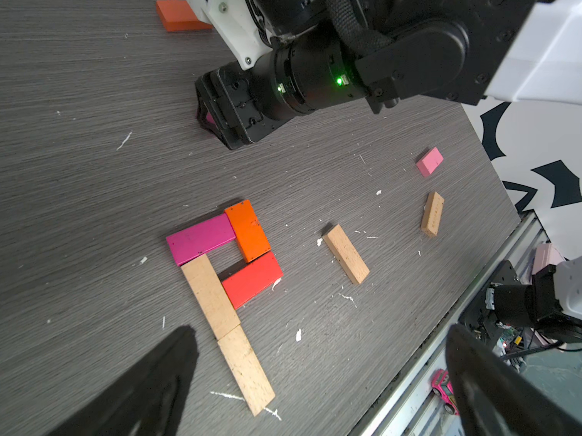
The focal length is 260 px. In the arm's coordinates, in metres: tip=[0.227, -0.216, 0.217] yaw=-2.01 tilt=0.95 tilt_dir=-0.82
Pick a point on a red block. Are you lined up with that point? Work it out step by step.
Red block: pixel (252, 280)
Spot straight below the gripper: (224, 321)
Gap right in the image ≈ 0.025 m
Gap up in the image ≈ 0.037 m
Image right, in the arm's axes = (cos(yaw), sin(yaw)) = (cos(-2.01), sin(-2.01)) = (-0.425, -0.905)
Image up, in the arm's axes = (-sin(yaw), cos(yaw)) = (0.905, -0.425)
Move = gap right · image right + gap up · image up = 0.025 · (-0.425, -0.905) + 0.037 · (0.905, -0.425) = (0.023, -0.038) m
New position = tip + move = (0.227, -0.216) + (0.023, -0.038) = (0.250, -0.254) m
Distance to move = √(0.023² + (-0.038)²) = 0.044 m
Lined up (within 0.02 m)? 0.044 ≥ 0.02, so no
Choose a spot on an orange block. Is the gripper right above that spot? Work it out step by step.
Orange block: pixel (248, 230)
Spot straight below the gripper: (224, 321)
Gap right in the image ≈ 0.014 m
Gap up in the image ≈ 0.086 m
Image right, in the arm's axes = (cos(yaw), sin(yaw)) = (cos(-2.01), sin(-2.01)) = (-0.425, -0.905)
Image up, in the arm's axes = (-sin(yaw), cos(yaw)) = (0.905, -0.425)
Move = gap right · image right + gap up · image up = 0.014 · (-0.425, -0.905) + 0.086 · (0.905, -0.425) = (0.072, -0.049) m
New position = tip + move = (0.227, -0.216) + (0.072, -0.049) = (0.299, -0.265) m
Distance to move = √(0.072² + (-0.049)²) = 0.087 m
Lined up (within 0.02 m)? 0.087 ≥ 0.02, so no
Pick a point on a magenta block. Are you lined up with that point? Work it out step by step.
Magenta block: pixel (202, 238)
Spot straight below the gripper: (224, 321)
Gap right in the image ≈ -0.031 m
Gap up in the image ≈ 0.073 m
Image right, in the arm's axes = (cos(yaw), sin(yaw)) = (cos(-2.01), sin(-2.01)) = (-0.425, -0.905)
Image up, in the arm's axes = (-sin(yaw), cos(yaw)) = (0.905, -0.425)
Move = gap right · image right + gap up · image up = -0.031 · (-0.425, -0.905) + 0.073 · (0.905, -0.425) = (0.079, -0.003) m
New position = tip + move = (0.227, -0.216) + (0.079, -0.003) = (0.306, -0.219) m
Distance to move = √(0.079² + (-0.003)²) = 0.079 m
Lined up (within 0.02 m)? 0.079 ≥ 0.02, so no
